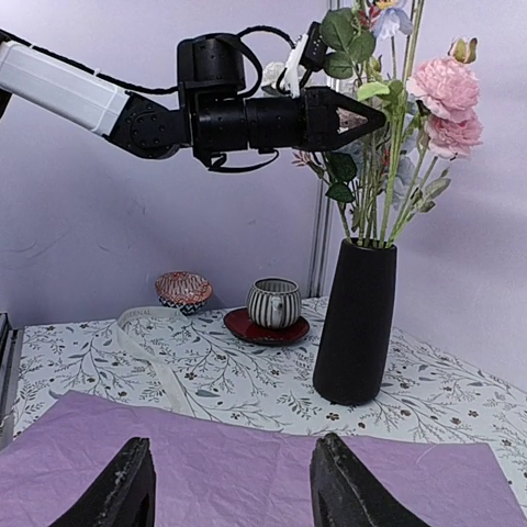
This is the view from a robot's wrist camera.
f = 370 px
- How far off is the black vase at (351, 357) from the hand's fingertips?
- The black vase lies roughly 388 mm from the fingertips.
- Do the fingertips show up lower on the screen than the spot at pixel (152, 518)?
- No.
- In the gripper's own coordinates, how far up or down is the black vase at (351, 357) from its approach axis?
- In the gripper frame, the vertical correction needed to align with the black vase at (351, 357) is 210 mm down.
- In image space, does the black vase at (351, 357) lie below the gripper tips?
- No.
